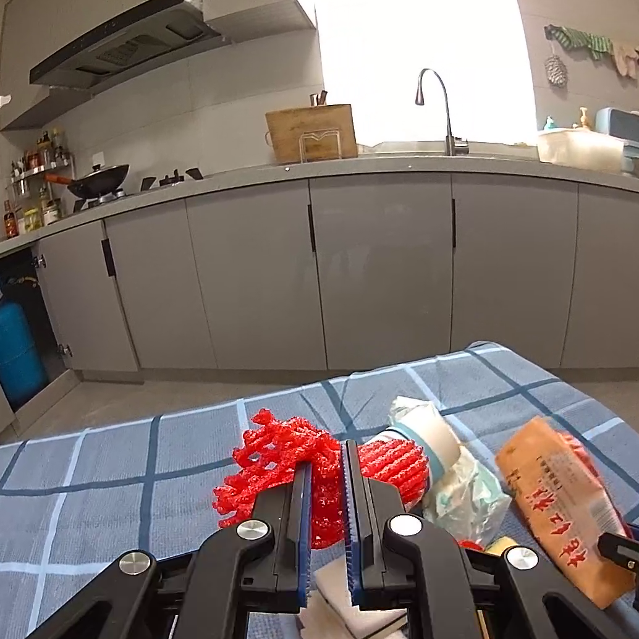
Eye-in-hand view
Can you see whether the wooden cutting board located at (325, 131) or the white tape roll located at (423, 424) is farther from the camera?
The wooden cutting board
